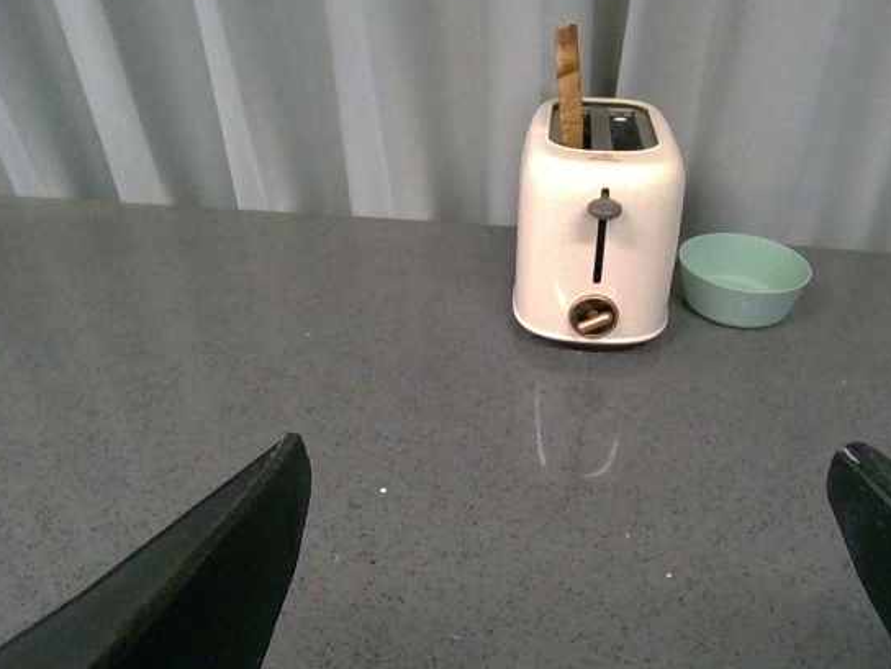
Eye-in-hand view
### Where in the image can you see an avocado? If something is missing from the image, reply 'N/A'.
N/A

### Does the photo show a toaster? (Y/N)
Y

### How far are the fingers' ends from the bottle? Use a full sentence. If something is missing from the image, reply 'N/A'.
N/A

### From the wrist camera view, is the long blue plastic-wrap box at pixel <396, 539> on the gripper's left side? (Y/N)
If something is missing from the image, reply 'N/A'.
N/A

